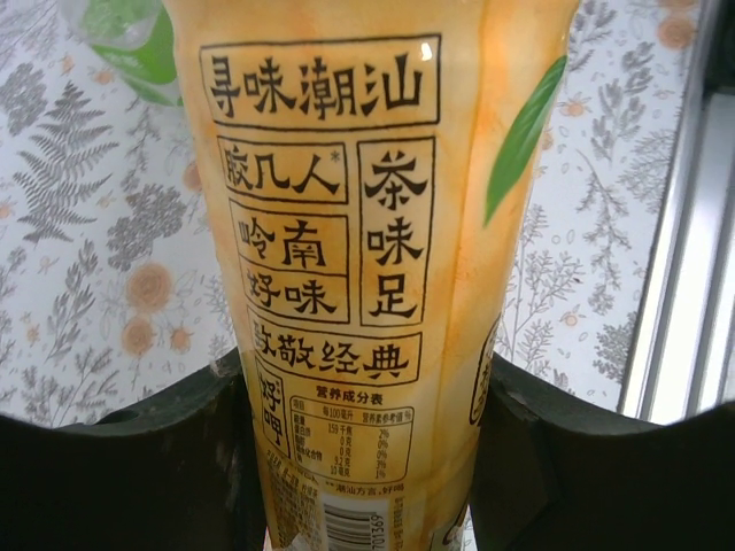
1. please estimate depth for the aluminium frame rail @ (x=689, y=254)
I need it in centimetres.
33.3 centimetres
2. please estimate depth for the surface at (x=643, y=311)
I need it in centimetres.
33.0 centimetres
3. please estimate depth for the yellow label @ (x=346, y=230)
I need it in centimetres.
6.3 centimetres
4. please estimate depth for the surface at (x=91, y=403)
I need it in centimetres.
36.7 centimetres
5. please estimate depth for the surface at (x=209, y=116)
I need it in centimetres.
6.4 centimetres
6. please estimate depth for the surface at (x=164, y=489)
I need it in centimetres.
6.4 centimetres
